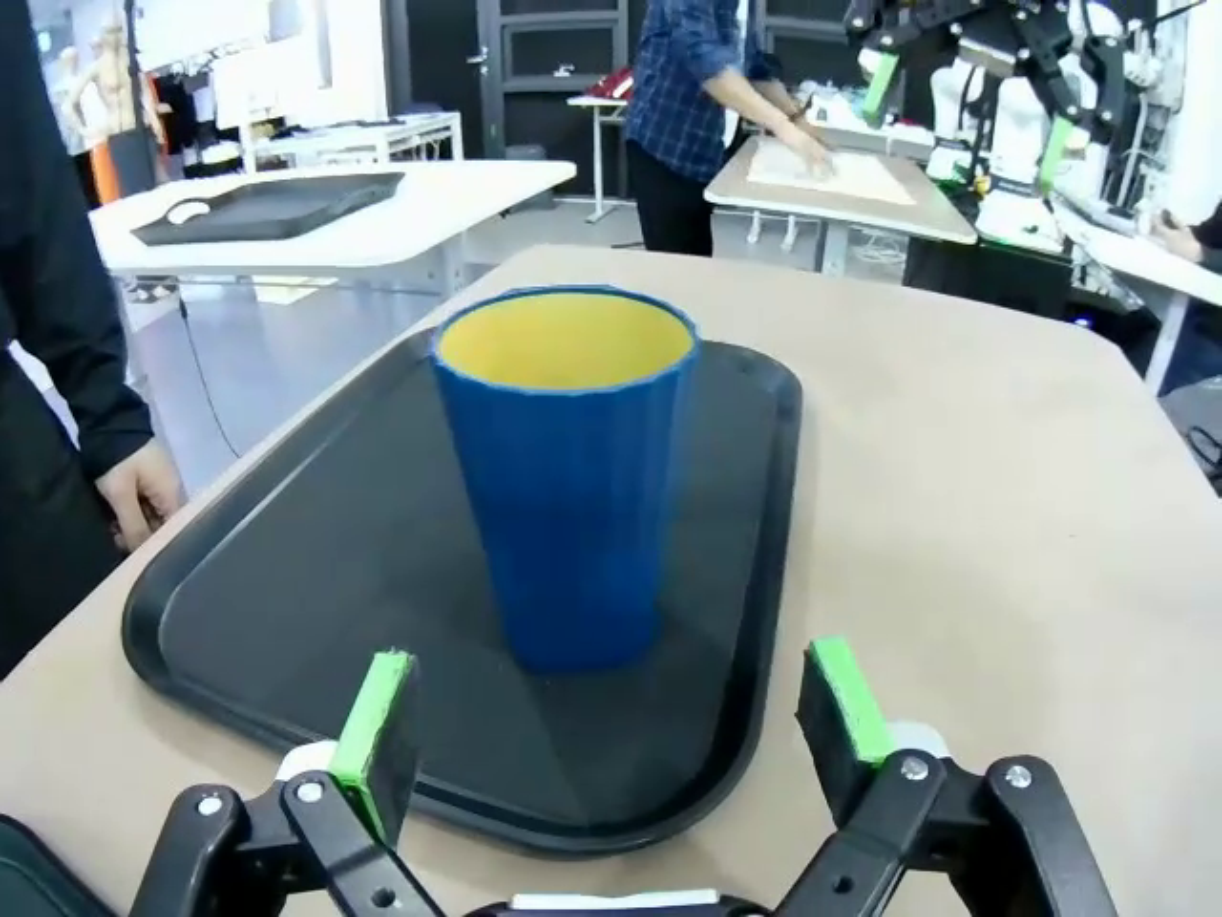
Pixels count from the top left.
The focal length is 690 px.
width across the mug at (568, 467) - 0.06 meters
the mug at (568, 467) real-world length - 0.13 meters
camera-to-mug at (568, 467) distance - 0.18 meters
